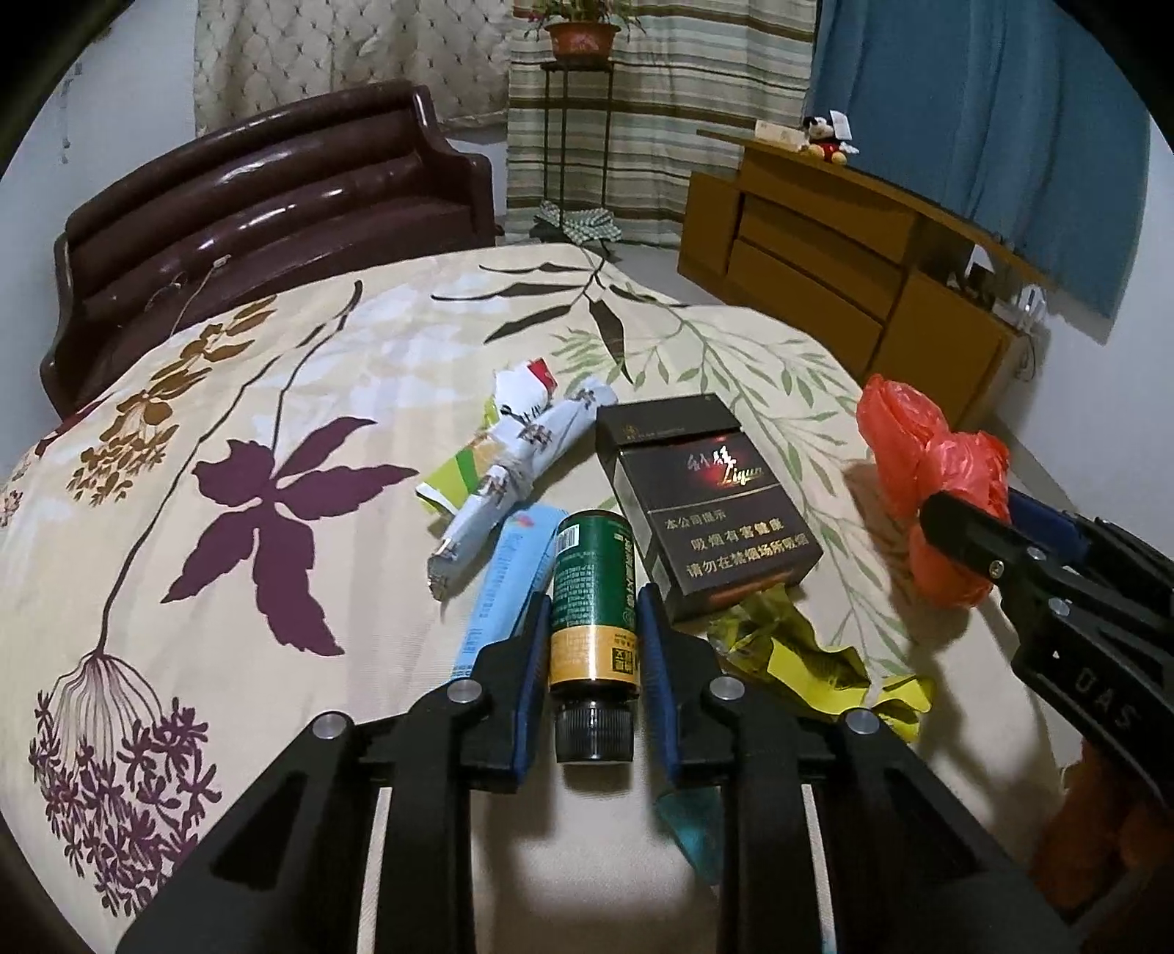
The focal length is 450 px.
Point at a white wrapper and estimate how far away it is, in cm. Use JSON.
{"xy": [564, 422], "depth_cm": 17.5}
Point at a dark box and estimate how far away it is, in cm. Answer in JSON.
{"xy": [719, 531], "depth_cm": 14.2}
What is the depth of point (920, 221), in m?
0.763
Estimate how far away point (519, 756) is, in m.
0.066
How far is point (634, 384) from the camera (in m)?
0.225
